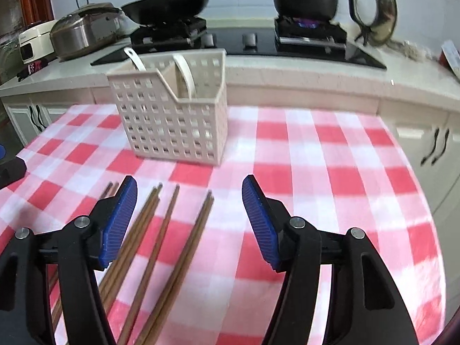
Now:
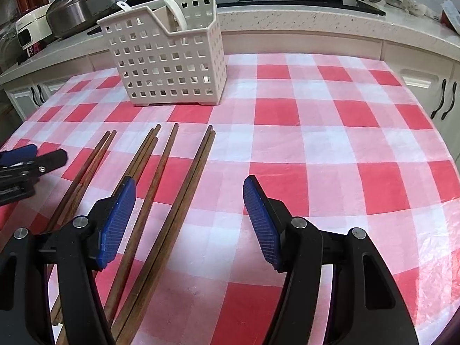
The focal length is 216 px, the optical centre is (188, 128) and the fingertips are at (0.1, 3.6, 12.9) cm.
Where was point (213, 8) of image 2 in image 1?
[222, 70]
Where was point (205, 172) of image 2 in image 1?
[204, 239]
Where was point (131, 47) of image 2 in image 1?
[138, 105]
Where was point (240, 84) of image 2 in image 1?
[240, 143]
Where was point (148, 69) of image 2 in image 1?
[153, 128]
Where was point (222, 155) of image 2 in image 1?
[220, 222]
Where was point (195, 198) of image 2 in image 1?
[193, 260]
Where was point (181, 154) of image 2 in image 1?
[182, 217]
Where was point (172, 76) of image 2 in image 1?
[176, 138]
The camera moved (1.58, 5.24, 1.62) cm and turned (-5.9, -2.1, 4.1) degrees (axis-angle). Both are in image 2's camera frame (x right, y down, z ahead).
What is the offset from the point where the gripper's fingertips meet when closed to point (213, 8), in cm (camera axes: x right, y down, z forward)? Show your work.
Same point in image 1: (222, 70)
Lens distortion: too large to triangulate
Depth by eye ~ 25.1 cm
Right of the camera ~ 3.3 cm
Down from the camera ~ -15.7 cm
Offset = (right, down, depth) - fingertips = (3.3, -15.7, 25.1) - (0.1, 3.6, 12.9) = (3.2, -19.3, 12.2) cm
Between the fingers? no
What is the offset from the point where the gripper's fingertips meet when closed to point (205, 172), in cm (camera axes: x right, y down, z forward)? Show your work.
Same point in image 1: (204, 239)
Lens distortion: too large to triangulate
Depth by eye ~ 20.6 cm
Right of the camera ~ 1.6 cm
Down from the camera ~ 4.4 cm
Offset = (right, down, depth) - fingertips = (1.6, 4.4, 20.6) - (0.1, 3.6, 12.9) = (1.5, 0.8, 7.7) cm
Between the fingers? no
